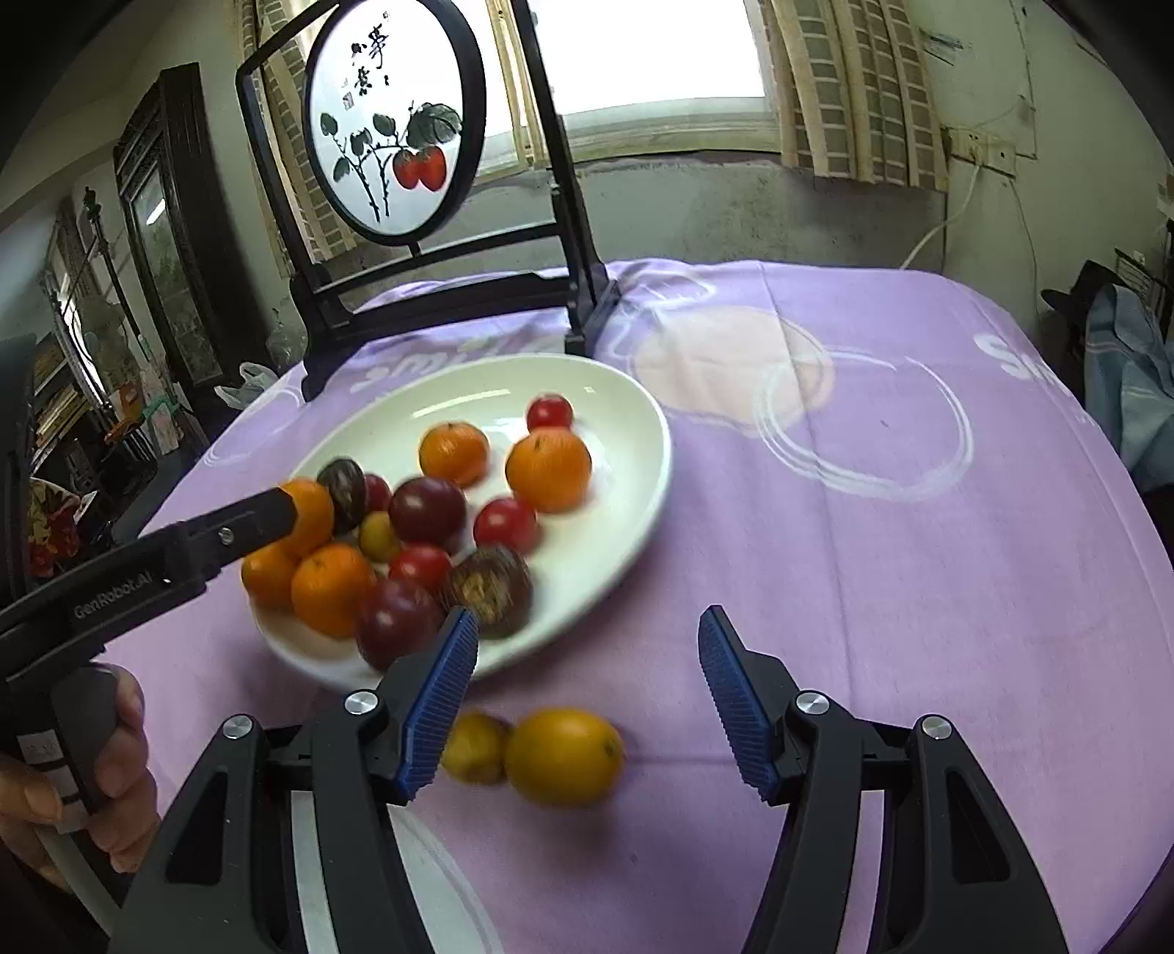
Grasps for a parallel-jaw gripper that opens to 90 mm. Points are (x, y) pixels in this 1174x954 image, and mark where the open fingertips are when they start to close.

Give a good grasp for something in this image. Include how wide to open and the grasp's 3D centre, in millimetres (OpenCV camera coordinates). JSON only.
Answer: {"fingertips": [[525, 830], [614, 699]], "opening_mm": 60, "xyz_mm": [-6, 93, 140]}

